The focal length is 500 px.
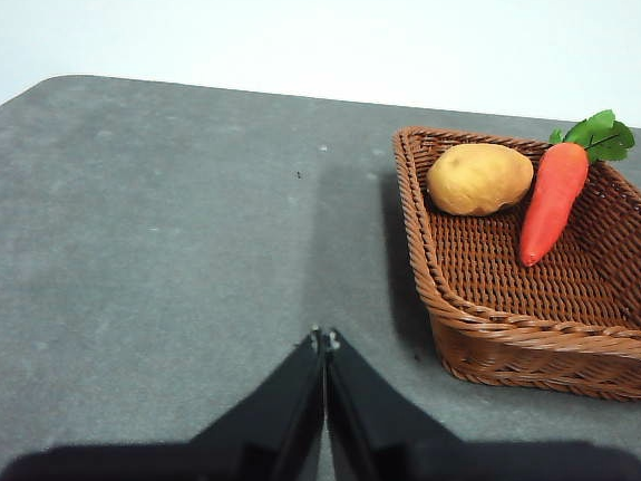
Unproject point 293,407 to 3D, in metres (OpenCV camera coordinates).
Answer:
(-0.005, 0.029, 0.089)

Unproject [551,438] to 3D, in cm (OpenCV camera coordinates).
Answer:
(11.8, 10.1, 25.9)

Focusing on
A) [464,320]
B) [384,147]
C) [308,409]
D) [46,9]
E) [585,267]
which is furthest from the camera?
[46,9]

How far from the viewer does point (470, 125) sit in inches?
26.64

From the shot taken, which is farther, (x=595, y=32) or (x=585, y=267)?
(x=595, y=32)

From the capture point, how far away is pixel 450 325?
0.811ft

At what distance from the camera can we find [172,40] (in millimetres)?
657

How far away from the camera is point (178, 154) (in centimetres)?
49.3

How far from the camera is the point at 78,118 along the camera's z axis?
0.545 m

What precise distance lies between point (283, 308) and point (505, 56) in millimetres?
535

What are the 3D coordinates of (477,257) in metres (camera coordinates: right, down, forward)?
(0.119, 0.013, 0.384)

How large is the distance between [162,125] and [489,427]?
454 mm

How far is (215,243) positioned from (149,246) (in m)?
0.045

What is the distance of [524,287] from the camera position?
358 millimetres

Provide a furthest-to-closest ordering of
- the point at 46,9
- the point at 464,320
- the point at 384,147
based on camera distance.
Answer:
the point at 46,9 > the point at 384,147 > the point at 464,320

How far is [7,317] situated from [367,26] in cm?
53.9

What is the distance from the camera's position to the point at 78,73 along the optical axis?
0.674 m

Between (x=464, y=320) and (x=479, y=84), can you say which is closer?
(x=464, y=320)

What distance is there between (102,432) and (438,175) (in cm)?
30.4

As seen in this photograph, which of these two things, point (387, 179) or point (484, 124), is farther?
point (484, 124)

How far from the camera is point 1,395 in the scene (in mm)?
243

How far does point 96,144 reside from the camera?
19.37 inches

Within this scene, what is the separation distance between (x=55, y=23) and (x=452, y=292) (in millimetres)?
631
